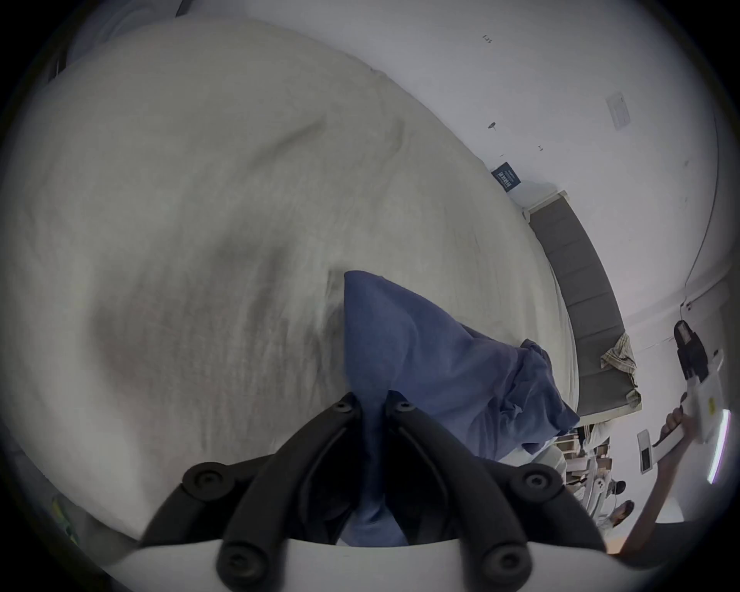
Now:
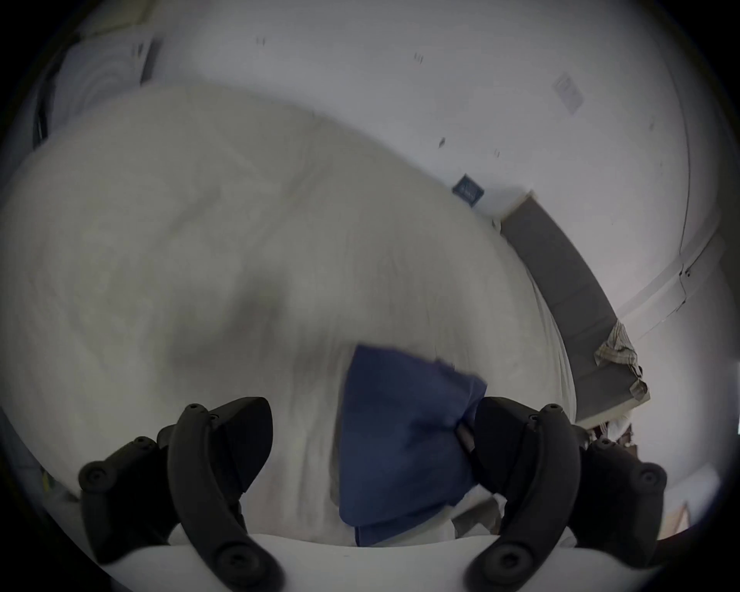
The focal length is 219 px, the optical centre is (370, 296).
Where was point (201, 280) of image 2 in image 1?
[328, 223]
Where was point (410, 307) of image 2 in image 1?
[491, 287]
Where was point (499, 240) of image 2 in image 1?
[530, 232]
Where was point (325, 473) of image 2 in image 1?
hidden
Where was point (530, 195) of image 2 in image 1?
[562, 196]
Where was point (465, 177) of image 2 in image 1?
[505, 164]
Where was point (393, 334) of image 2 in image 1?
[485, 311]
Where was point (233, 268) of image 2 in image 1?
[363, 216]
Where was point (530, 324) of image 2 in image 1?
[552, 318]
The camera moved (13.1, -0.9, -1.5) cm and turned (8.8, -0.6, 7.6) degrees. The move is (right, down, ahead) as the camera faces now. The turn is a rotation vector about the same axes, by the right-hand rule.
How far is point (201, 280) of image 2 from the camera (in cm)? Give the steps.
Match in image 1: (328, 223)
Lens distortion: too large to triangulate
Depth by eye ≈ 17.3 cm
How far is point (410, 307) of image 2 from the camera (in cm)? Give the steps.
Match in image 1: (491, 287)
Lens distortion: too large to triangulate
Depth by eye ≈ 32.4 cm
